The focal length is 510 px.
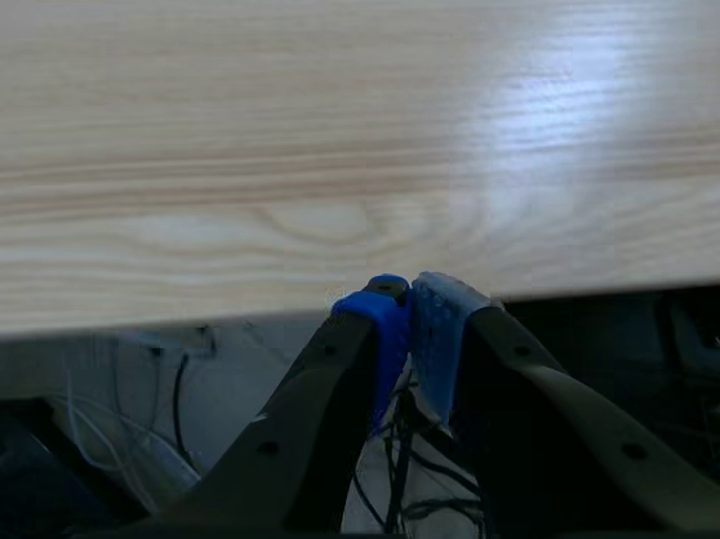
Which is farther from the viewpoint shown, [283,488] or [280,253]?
[280,253]

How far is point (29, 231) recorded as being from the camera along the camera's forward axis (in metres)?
0.169

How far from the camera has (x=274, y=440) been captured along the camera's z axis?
6.9 cm

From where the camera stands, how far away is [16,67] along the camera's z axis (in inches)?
7.15

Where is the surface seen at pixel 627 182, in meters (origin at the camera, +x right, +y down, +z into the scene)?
(0.095, -0.031, 0.176)

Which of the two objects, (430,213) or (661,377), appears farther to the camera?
(661,377)

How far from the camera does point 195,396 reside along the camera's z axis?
857mm

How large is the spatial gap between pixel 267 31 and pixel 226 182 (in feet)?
0.198

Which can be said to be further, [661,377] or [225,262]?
[661,377]

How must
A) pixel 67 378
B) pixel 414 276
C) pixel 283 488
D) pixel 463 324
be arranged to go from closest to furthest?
pixel 283 488 → pixel 463 324 → pixel 414 276 → pixel 67 378

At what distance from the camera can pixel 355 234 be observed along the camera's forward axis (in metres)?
0.170

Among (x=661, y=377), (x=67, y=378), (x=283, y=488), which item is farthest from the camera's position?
(x=67, y=378)

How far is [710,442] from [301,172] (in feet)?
1.226

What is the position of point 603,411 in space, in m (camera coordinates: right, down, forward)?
(0.036, 0.021, 0.073)

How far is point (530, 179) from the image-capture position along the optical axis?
0.176 m

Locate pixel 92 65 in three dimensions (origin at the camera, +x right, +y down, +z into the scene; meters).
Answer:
(-0.096, -0.073, 0.183)

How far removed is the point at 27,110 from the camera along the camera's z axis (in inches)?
7.02

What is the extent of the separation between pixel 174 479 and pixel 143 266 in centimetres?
78.1

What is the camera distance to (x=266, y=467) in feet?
0.210

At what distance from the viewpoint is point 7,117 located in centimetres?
17.7

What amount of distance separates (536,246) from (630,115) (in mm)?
63

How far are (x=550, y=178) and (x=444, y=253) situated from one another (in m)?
0.047

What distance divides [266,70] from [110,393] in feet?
2.707
